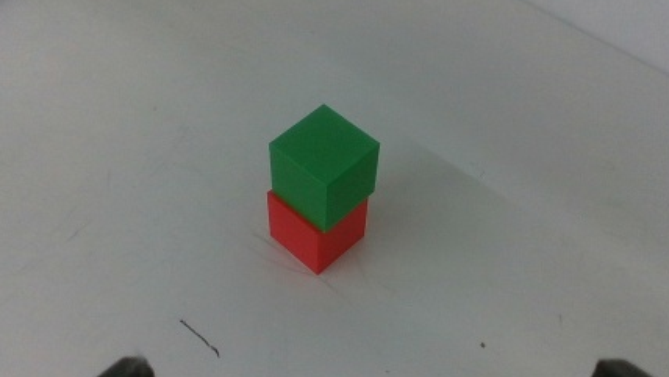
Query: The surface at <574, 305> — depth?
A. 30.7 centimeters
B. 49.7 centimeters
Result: B. 49.7 centimeters
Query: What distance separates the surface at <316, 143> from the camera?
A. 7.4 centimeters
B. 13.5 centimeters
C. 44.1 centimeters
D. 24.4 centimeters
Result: C. 44.1 centimeters
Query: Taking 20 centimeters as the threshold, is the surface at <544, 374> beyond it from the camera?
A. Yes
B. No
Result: A. Yes
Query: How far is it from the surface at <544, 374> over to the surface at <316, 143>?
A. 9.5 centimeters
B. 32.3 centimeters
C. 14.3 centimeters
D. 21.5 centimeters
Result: D. 21.5 centimeters
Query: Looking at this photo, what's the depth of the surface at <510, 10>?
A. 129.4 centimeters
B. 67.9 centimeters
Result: B. 67.9 centimeters
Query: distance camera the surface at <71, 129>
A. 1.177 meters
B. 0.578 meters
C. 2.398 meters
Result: B. 0.578 meters
